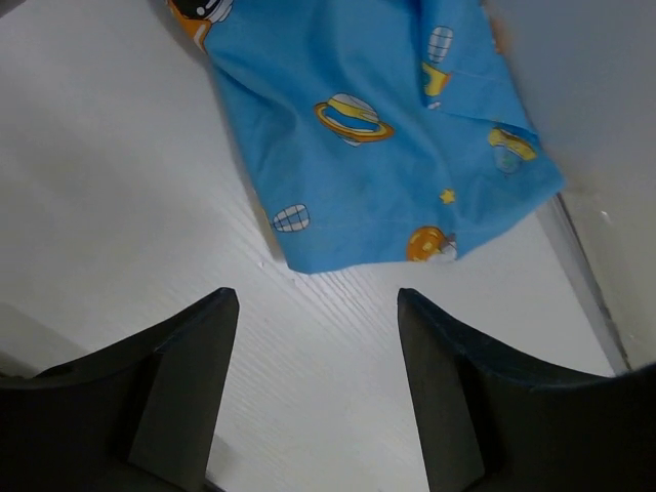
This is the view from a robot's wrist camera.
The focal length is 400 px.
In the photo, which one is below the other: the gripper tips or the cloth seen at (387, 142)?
The gripper tips
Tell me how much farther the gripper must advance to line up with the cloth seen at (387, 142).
About 14.2 centimetres
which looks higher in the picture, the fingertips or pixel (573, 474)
The fingertips
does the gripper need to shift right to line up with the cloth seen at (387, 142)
Yep
